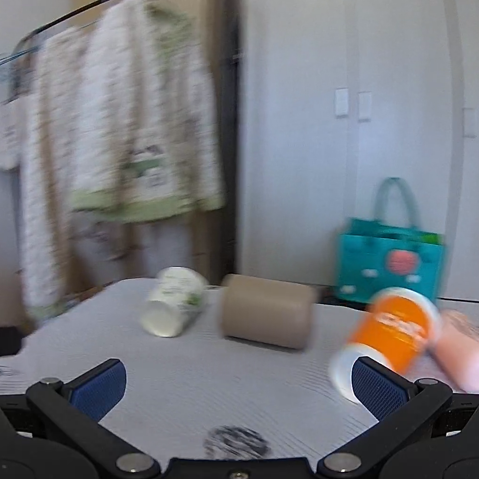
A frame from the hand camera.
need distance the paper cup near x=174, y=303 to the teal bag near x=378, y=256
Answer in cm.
63.1 centimeters
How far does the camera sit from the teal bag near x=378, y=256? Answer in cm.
85.0 centimeters
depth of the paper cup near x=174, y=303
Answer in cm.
40.2 centimeters
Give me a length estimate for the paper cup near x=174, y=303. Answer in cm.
9.5 centimeters
